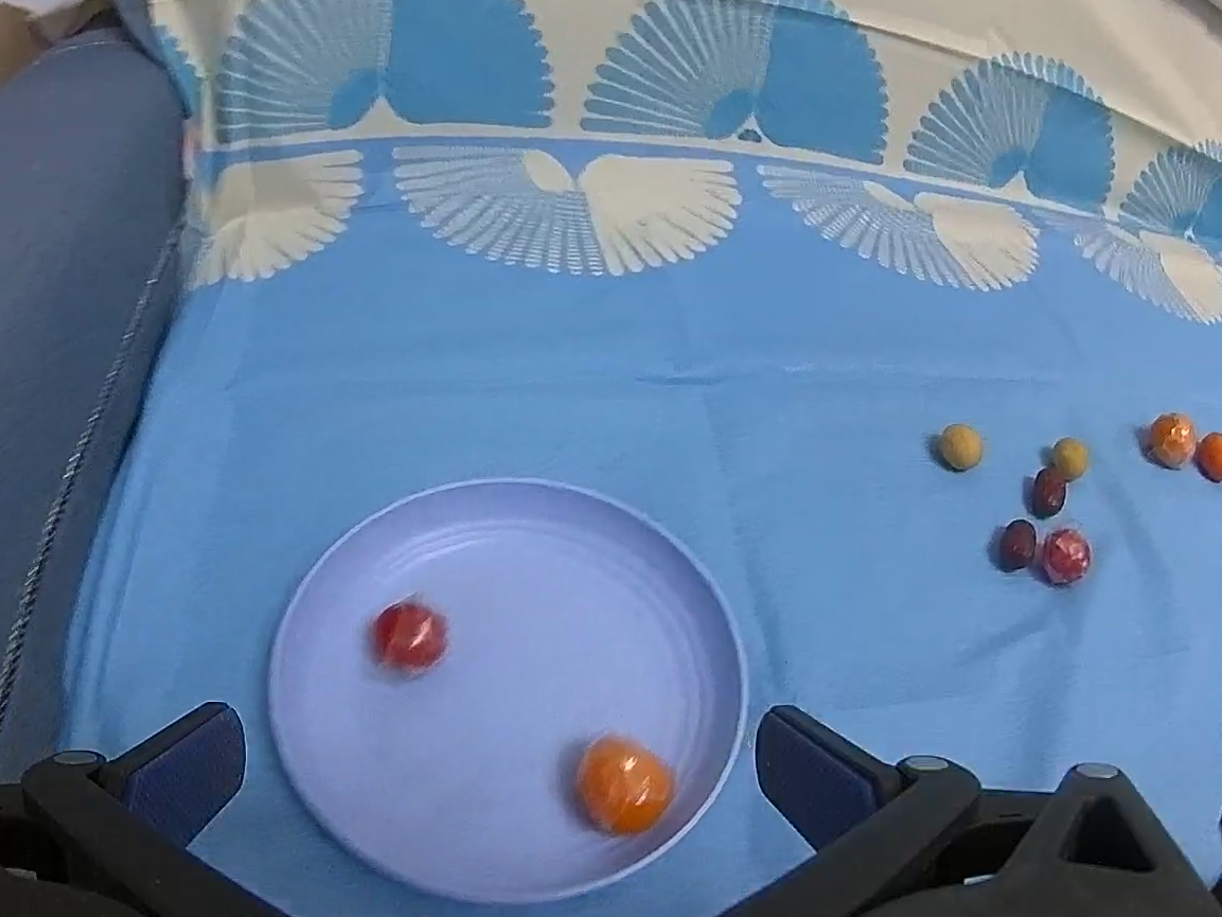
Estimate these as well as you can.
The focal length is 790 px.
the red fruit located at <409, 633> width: 32 mm
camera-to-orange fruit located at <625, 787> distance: 286 mm
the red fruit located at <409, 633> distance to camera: 332 mm
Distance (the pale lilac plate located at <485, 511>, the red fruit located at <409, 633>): 79 mm
